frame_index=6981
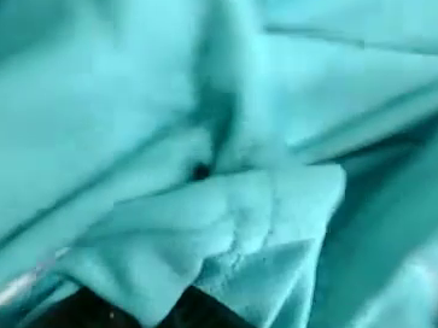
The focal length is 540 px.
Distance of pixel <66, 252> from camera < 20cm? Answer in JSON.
{"result": true}
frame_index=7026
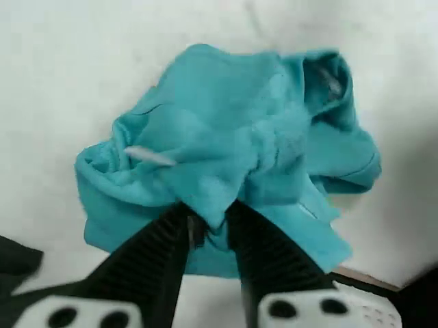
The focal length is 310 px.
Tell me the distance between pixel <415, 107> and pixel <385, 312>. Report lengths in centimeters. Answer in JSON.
{"result_cm": 16.2}
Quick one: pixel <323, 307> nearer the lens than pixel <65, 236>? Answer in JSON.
{"result": true}
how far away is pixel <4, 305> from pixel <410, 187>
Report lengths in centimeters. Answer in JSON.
{"result_cm": 37.4}
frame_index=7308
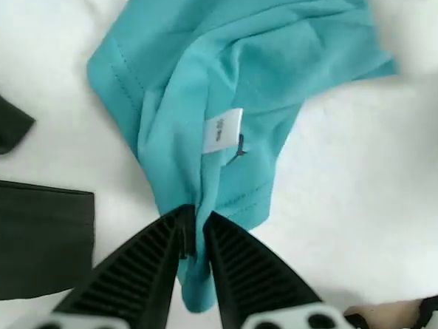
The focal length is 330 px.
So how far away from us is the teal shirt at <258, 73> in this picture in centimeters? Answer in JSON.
{"result_cm": 15.6}
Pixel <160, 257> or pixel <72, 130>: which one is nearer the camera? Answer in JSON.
{"result": "pixel <160, 257>"}
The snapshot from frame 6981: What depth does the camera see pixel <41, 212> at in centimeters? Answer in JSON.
{"result_cm": 11.8}
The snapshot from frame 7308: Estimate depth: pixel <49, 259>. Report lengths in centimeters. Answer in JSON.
{"result_cm": 19.6}
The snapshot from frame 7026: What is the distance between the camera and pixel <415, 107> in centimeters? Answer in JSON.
{"result_cm": 23.3}
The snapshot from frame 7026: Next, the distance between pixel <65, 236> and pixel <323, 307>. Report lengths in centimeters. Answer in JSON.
{"result_cm": 27.5}
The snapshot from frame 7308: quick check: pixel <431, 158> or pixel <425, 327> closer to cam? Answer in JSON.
{"result": "pixel <431, 158>"}
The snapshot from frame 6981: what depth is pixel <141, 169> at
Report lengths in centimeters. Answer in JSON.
{"result_cm": 12.4}
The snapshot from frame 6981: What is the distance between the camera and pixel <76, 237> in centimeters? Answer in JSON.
{"result_cm": 12.0}
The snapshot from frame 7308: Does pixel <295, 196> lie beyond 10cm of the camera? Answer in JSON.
{"result": true}
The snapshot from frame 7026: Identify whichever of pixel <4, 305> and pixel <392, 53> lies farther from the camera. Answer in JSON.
{"result": "pixel <4, 305>"}
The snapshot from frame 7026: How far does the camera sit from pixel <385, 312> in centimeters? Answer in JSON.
{"result_cm": 24.7}
